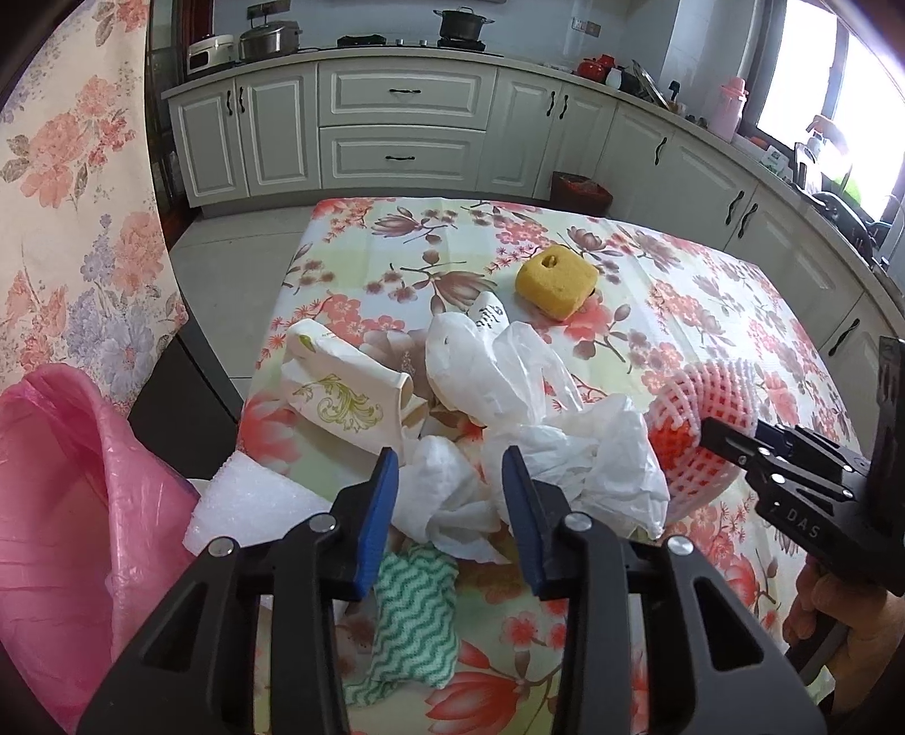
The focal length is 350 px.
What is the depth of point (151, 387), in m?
0.395
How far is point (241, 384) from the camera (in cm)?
88.8
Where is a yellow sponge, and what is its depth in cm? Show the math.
Position in the image: (557, 280)
Endpoints: (528, 259), (584, 302)
Span in pixels = sqrt((584 - 528)^2 + (302 - 259)^2) = 71 px
Real span ≈ 5.7 cm
Depth = focal length * real span / span in pixels = 350 * 5.7 / 71 = 28.1 cm
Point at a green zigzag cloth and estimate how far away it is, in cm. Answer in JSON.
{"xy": [413, 617], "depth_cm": 11.9}
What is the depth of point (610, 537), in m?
0.068
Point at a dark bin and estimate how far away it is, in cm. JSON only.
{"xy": [580, 189], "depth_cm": 131.9}
